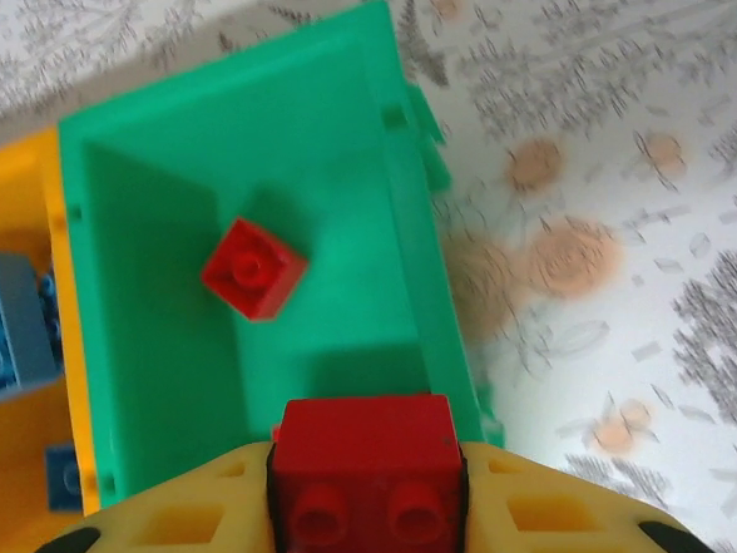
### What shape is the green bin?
Rectangular

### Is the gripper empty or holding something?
Holding something

### What's the distance to pixel x=13, y=13 from the camera position in inches? Digits only.
11.4

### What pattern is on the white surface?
Flowers and leafy sprigs

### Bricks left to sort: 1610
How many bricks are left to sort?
There are 1610 bricks left to sort.

### Which one is more distant from the lens: the red brick at x=362, y=472 or pixel x=617, y=38?
pixel x=617, y=38

### Tell me how far into the scene the green bin at x=412, y=220 sits, measured from the camera. (Unit: inches) Digits only.
5.0

